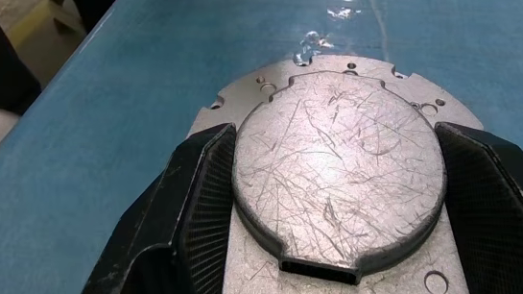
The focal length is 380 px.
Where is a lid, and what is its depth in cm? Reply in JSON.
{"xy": [337, 167], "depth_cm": 8.7}
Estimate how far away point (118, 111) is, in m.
0.168
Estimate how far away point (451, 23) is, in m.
0.212
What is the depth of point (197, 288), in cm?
6.5
